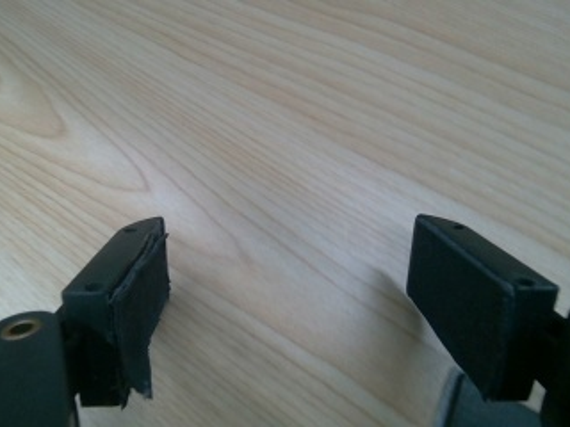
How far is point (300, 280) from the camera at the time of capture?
110 millimetres

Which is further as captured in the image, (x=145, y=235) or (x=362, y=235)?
(x=362, y=235)

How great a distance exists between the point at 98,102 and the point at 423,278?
0.123 meters

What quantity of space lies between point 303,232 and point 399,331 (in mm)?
38

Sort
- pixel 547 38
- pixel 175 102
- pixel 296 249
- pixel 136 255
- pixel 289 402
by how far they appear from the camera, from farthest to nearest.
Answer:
pixel 547 38
pixel 175 102
pixel 296 249
pixel 289 402
pixel 136 255

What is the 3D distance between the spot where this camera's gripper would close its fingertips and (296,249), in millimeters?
4

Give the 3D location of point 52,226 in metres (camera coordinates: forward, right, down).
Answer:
(0.110, -0.070, 0.004)

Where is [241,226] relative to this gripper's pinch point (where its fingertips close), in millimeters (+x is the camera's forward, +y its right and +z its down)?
(4, -14, -5)

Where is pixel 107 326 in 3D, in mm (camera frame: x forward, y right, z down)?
(61, -29, 19)

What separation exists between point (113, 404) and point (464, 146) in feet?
0.433

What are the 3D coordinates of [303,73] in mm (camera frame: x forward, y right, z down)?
(152, 7, -55)

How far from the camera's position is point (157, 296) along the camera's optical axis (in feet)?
0.270

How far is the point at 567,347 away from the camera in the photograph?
0.211 ft

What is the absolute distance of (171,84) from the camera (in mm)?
144

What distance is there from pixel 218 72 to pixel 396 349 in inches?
4.56

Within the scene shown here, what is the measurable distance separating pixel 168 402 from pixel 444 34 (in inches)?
6.94

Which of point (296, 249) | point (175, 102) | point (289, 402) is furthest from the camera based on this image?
point (175, 102)

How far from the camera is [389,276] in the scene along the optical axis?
113mm

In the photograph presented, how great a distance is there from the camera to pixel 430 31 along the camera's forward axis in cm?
17.2

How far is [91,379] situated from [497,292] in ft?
0.233

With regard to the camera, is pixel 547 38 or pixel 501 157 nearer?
pixel 501 157

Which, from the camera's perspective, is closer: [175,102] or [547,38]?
[175,102]

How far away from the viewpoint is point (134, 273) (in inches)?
2.73

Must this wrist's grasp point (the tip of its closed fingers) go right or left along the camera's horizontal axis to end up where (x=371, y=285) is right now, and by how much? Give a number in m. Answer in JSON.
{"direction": "right", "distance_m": 0.024}

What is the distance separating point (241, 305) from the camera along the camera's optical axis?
10.5 centimetres

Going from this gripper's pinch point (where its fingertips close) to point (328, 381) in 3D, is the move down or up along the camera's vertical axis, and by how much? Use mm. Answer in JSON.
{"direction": "down", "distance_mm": 34}

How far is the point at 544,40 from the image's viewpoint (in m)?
0.175
